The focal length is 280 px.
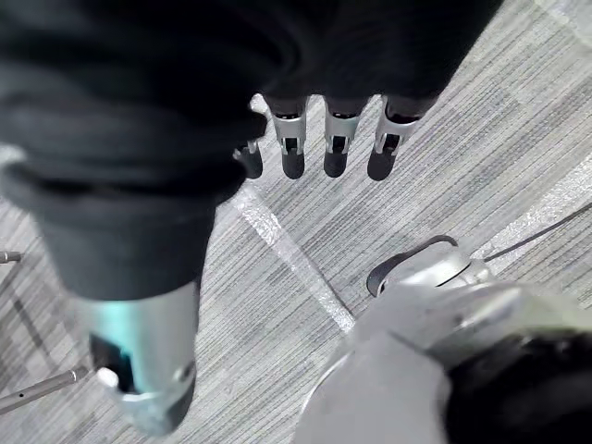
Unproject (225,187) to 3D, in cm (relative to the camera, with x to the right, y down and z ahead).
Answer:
(-1.4, -1.0, 6.0)

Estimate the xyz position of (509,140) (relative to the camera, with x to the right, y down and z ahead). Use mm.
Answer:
(414, -173, 523)

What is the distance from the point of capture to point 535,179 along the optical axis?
0.511m

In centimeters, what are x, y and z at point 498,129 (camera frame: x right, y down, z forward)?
(39.6, -19.3, 52.7)

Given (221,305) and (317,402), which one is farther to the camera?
(221,305)

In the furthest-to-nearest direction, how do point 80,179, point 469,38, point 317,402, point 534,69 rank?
point 534,69 > point 317,402 > point 469,38 > point 80,179

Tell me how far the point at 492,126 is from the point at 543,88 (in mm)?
109

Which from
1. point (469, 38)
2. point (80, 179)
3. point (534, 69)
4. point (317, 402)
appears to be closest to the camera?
point (80, 179)

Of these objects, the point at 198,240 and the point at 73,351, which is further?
the point at 73,351

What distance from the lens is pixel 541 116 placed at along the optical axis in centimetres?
51.0

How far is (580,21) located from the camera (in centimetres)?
49.4

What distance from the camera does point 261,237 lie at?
2.103 feet

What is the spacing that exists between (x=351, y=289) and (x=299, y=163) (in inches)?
18.08

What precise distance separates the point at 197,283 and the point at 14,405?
844 mm

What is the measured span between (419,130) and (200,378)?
73.4cm

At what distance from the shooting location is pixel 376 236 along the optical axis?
57.8 centimetres

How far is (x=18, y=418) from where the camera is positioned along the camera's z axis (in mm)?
826

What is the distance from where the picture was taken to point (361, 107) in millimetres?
128

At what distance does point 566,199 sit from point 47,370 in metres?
1.316

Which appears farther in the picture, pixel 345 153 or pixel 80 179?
pixel 345 153

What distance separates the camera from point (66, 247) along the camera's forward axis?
54mm

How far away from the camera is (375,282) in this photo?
0.572 meters

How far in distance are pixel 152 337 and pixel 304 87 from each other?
75 millimetres
